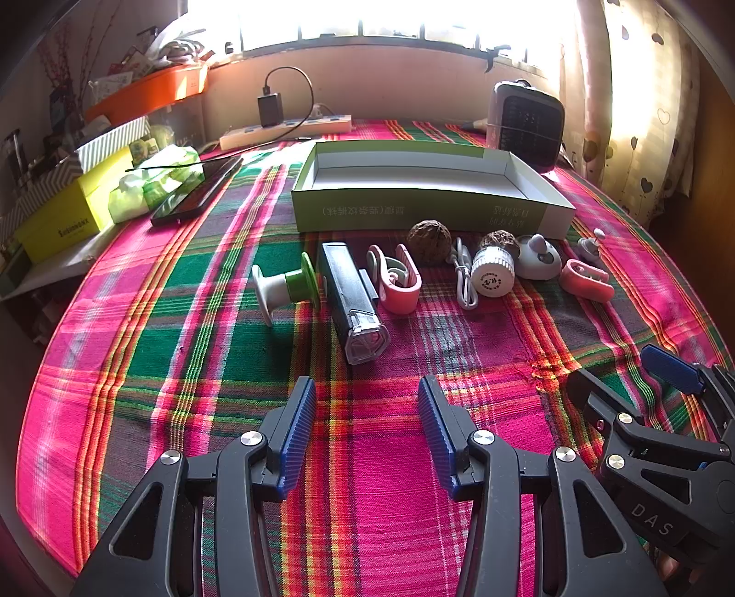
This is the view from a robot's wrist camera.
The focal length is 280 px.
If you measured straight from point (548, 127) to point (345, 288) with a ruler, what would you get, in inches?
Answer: 15 inches.
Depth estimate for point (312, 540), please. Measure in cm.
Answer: 8 centimeters.
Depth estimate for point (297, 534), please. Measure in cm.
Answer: 8 centimeters.
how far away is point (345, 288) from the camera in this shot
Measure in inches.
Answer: 5 inches.
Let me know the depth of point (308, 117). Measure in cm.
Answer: 43 centimeters.
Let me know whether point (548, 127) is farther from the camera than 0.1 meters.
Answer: Yes.
